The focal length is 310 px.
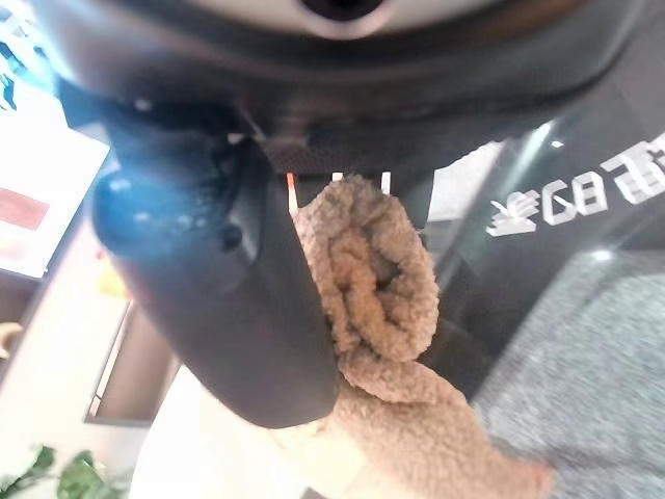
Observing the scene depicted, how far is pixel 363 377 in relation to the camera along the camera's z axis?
0.263ft

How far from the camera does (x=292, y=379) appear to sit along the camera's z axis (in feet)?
0.24

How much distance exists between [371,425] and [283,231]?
0.07m

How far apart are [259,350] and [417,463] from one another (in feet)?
0.22

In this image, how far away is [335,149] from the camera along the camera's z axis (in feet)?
0.20

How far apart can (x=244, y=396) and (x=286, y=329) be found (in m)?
0.02

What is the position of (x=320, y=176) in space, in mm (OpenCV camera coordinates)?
(-3, -27, 98)

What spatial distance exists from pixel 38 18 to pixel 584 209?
19.5cm

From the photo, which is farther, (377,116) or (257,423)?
(257,423)

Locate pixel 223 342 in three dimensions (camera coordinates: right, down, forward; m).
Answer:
(-0.022, 0.016, 0.063)

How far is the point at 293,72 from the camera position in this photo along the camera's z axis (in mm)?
45

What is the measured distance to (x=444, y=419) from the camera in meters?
0.09

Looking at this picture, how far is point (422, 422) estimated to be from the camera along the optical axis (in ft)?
0.29

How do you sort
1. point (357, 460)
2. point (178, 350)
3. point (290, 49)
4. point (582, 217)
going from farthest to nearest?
point (582, 217)
point (357, 460)
point (178, 350)
point (290, 49)

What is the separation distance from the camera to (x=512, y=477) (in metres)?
0.10

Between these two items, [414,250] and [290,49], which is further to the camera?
[414,250]

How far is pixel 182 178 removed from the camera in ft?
0.17
